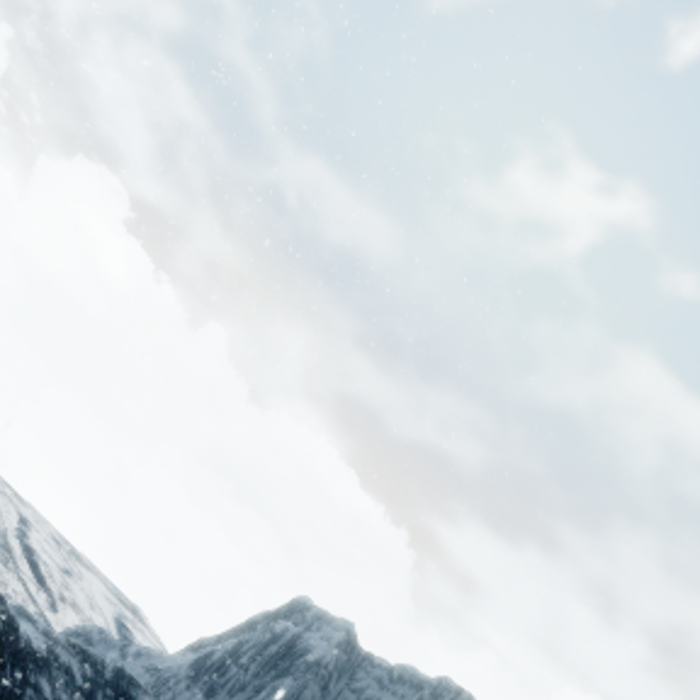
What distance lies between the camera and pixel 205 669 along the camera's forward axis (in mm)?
36821

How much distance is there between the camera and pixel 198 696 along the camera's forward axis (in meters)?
35.7

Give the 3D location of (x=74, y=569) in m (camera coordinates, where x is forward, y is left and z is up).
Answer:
(61.29, 21.29, -16.64)

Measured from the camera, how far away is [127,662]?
38.2m

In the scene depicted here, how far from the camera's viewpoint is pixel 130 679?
28.6 m

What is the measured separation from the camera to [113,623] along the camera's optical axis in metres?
60.3

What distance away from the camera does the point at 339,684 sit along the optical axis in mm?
38128

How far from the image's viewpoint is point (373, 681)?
127 feet

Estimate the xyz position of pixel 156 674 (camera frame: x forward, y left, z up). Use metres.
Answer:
(37.02, 8.92, -14.74)

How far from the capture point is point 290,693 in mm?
36081

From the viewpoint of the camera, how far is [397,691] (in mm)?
38361
